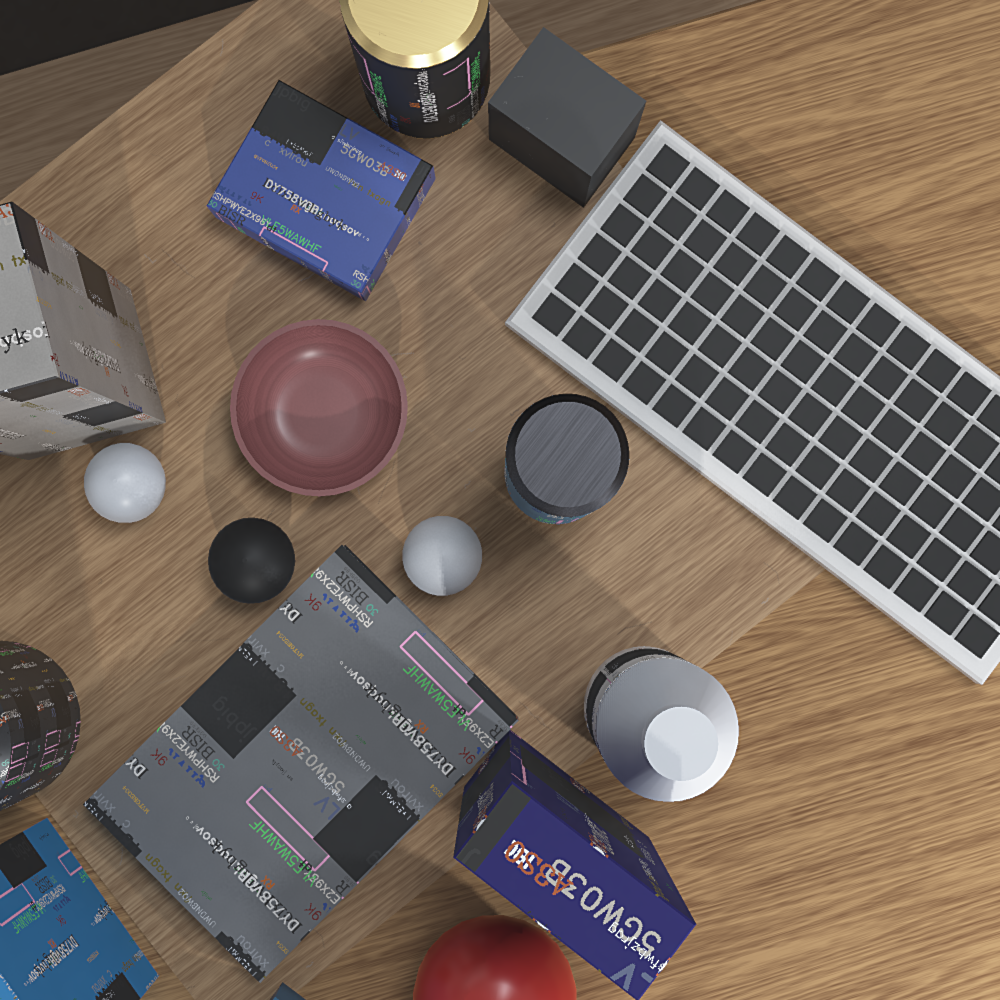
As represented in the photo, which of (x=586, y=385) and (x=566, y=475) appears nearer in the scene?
(x=566, y=475)

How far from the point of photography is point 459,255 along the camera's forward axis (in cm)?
79.3

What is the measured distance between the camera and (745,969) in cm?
77.9

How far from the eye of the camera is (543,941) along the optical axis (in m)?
0.73

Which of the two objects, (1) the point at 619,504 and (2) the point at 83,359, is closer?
(2) the point at 83,359

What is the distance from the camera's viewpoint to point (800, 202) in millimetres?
795

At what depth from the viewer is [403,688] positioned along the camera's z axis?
0.77m

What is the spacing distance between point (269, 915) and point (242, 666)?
0.12m

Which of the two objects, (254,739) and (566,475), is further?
(254,739)

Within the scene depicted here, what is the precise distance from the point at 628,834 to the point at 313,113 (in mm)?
384

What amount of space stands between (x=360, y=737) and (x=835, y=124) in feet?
1.30

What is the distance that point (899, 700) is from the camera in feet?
2.57

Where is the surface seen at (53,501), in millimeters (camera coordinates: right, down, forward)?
(-228, 1, 787)

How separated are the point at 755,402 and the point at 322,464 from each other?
0.724 feet

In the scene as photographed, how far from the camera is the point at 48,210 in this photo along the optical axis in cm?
79.3

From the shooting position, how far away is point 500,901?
0.78 m

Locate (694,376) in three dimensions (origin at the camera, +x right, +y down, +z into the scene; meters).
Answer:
(0.098, -0.062, 0.773)
